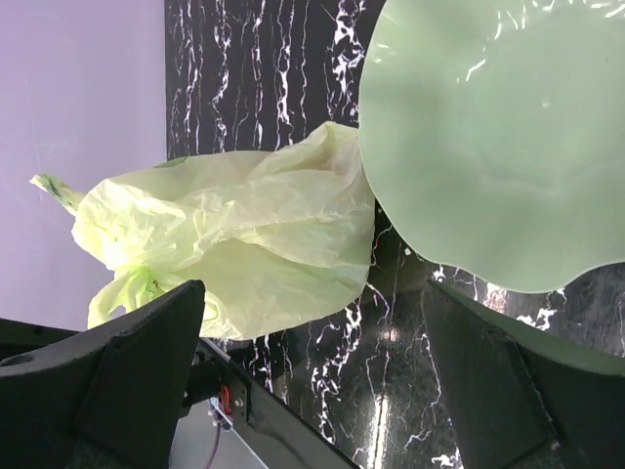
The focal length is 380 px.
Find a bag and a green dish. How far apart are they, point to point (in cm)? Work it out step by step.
Bag: pixel (271, 229), depth ≈ 28.4 cm
Green dish: pixel (493, 98), depth ≈ 27.1 cm
Difference across the image ≈ 18.5 cm
Depth difference = 28.4 − 27.1 = 1.3 cm
Distance = √(difference across the image² + depth difference²) = √(18.5² + 1.3²) = 18.5 cm
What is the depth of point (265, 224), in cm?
27.6
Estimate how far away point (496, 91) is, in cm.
26.9
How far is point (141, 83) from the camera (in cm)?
75.7
